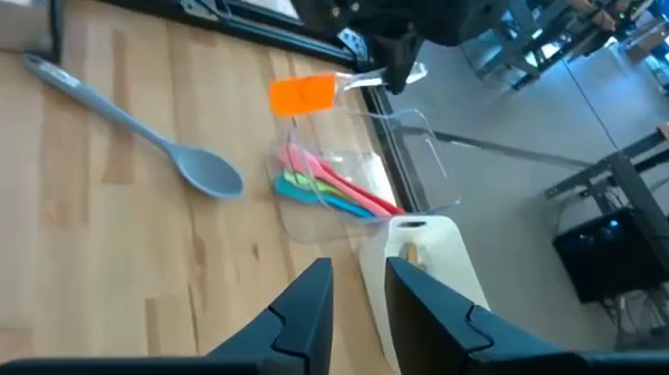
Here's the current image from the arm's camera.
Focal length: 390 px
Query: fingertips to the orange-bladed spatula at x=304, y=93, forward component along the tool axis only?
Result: About 228 mm.
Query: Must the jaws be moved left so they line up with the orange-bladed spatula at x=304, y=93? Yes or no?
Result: Yes.
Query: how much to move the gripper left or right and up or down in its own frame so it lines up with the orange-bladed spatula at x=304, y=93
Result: Left: 31 mm, up: 35 mm.
